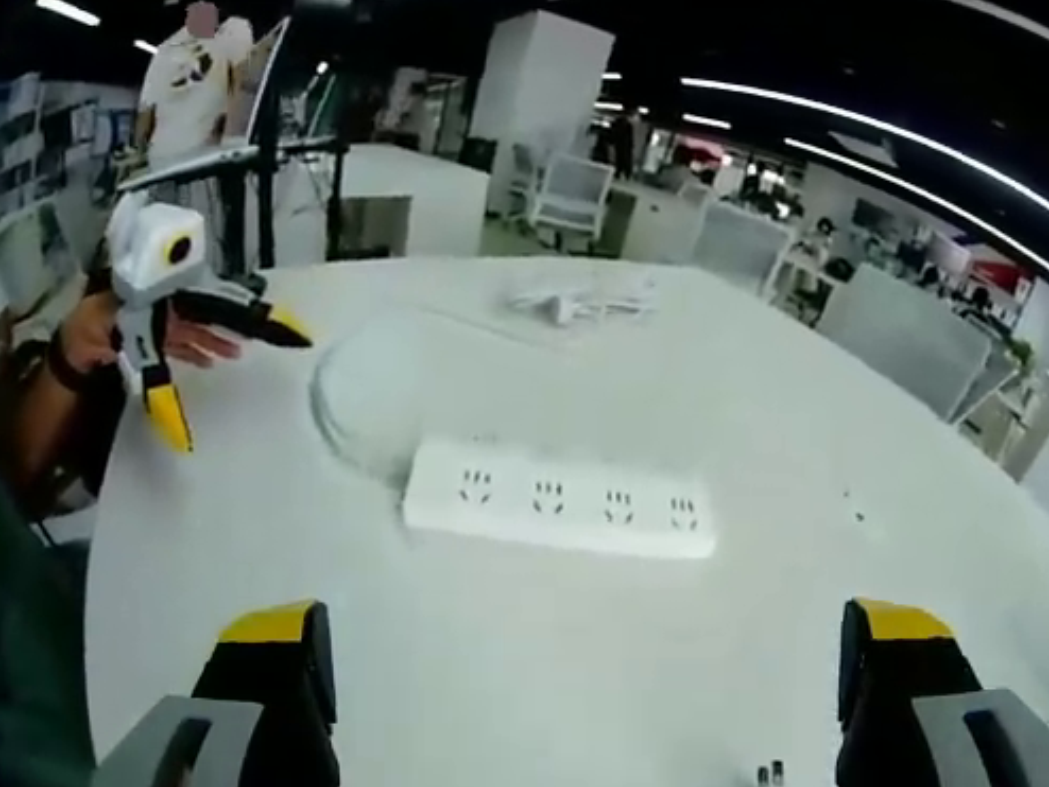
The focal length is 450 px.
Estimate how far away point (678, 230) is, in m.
2.653
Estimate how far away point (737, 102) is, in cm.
389.7
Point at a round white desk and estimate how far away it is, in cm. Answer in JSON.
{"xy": [546, 694], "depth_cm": 19.2}
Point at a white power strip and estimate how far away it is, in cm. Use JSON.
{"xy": [559, 501], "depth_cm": 27.3}
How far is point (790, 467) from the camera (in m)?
0.421
